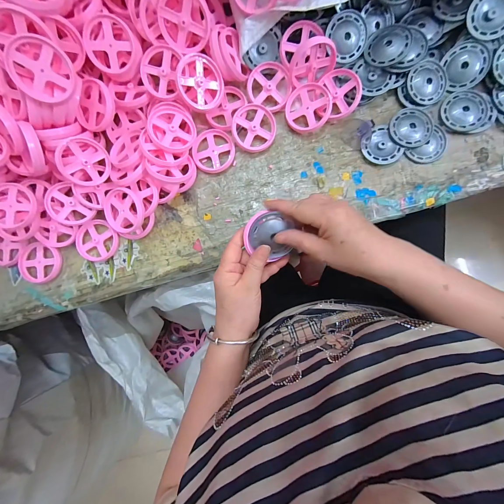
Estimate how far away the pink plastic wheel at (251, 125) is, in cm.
35.9
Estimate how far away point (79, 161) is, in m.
0.34
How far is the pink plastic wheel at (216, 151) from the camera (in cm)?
37.2
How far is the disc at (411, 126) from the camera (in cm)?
34.2
